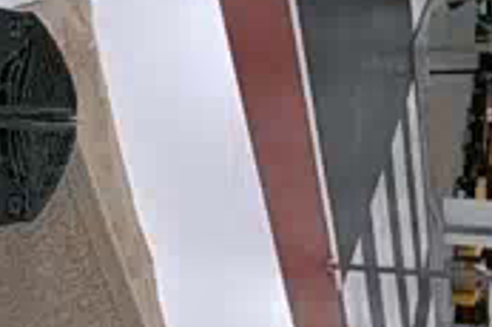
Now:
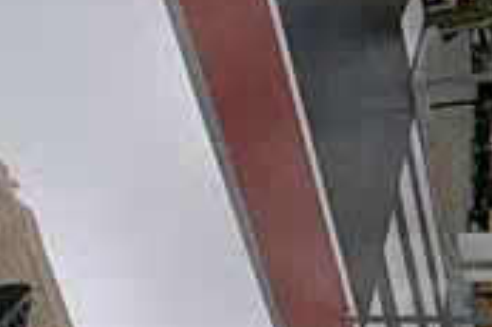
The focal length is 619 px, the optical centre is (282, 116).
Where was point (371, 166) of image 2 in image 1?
[365, 124]
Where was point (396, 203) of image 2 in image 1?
[387, 163]
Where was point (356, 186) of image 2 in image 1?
[350, 142]
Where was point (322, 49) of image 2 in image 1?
[329, 7]
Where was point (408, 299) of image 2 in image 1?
[389, 253]
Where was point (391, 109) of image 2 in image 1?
[390, 72]
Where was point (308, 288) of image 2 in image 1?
[296, 233]
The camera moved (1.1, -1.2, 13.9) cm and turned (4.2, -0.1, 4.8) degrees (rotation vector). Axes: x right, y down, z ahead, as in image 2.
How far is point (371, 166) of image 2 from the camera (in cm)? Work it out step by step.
In image 1: (365, 124)
Lens distortion: small
With the camera's turn undone = (365, 124) rotated by (-4.2, 0.1, -4.8) degrees = (369, 162)
Shift in y = 162 − 166 = -4 px, too small to triangulate
Depth ≈ 451.8 cm
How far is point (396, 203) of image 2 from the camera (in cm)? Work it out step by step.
In image 1: (387, 163)
Lens distortion: small
With the camera's turn undone = (387, 163) rotated by (-4.2, 0.1, -4.8) degrees = (394, 200)
Shift in y = 200 − 203 = -3 px, too small to triangulate
Depth ≈ 516.5 cm
